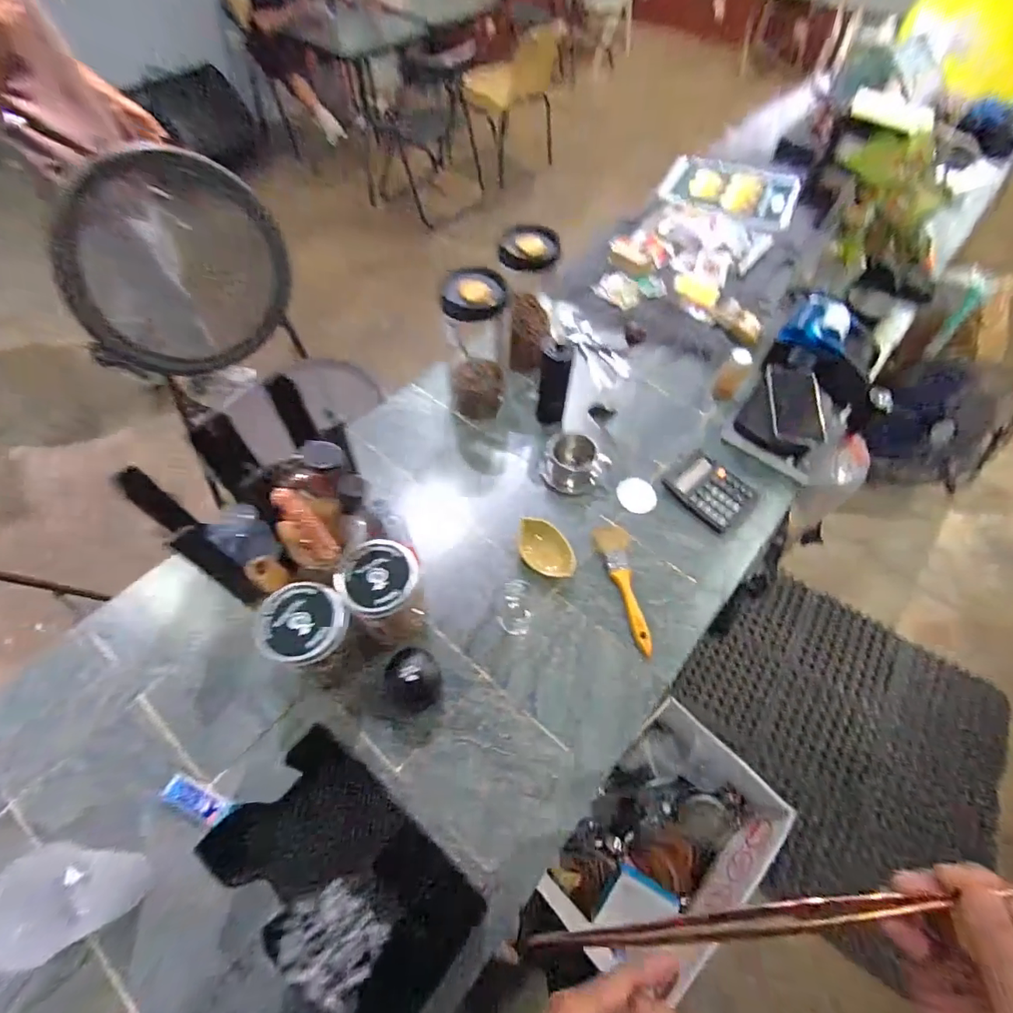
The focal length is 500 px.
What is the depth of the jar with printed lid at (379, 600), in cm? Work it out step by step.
Edge pixels: (385, 539), (385, 646)
Actual size ~ 13.0 cm
Size in the image = 646 - 539 = 107 px
Depth = focal length * actual size / size in the image = 500 * 13.0 / 107 = 60.7 cm
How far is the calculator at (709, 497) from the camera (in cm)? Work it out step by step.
Edge pixels: (674, 466), (740, 517)
Actual size ~ 13.1 cm
Size in the image = sqrt((740 - 674)**2 + (517 - 466)**2) = 83 px
Depth = focal length * actual size / size in the image = 500 * 13.1 / 83 = 78.9 cm
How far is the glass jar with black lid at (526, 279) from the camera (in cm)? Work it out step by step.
Edge pixels: (529, 223), (529, 372)
Actual size ~ 25.8 cm
Size in the image = 372 - 223 = 149 px
Depth = focal length * actual size / size in the image = 500 * 25.8 / 149 = 86.6 cm
